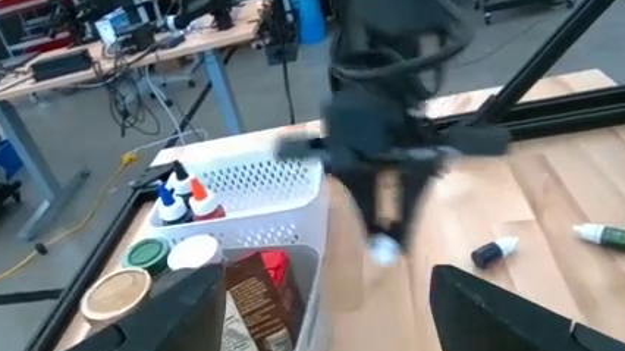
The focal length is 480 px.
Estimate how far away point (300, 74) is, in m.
3.580
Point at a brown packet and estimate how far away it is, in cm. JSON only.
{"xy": [263, 300], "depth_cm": 37.0}
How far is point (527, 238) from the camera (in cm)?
48.0
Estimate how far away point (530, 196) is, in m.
0.533
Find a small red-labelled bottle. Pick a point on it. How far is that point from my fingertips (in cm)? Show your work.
Where the fingertips would meet: pixel (332, 290), depth ≈ 11.0 cm
Small red-labelled bottle: pixel (207, 210), depth ≈ 50.5 cm
Forward = object depth − fingertip depth = 50.5 − 11.0 = 39.5 cm
Right of the fingertips ≈ -9.6 cm
Down from the fingertips ≈ -1.5 cm
Total distance = √(forward² + right² + down²) = √(39.5² + (-9.6)² + (-1.5)²) = 40.7 cm
